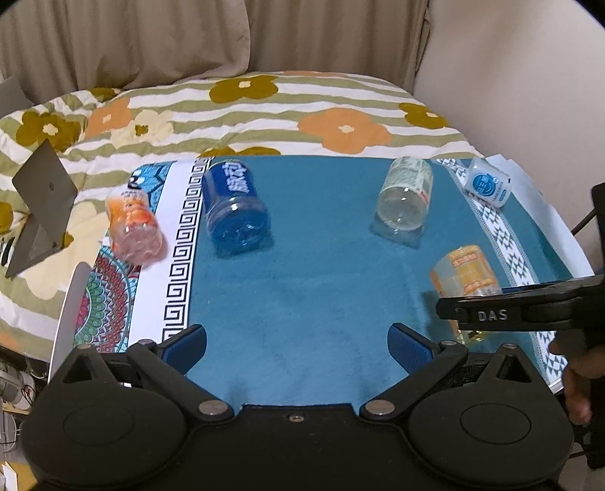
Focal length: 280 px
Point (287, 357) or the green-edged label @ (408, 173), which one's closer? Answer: Point (287, 357).
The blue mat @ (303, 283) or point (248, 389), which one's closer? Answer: Point (248, 389).
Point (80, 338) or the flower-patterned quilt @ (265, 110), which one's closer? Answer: Point (80, 338).
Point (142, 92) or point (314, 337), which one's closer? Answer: Point (314, 337).
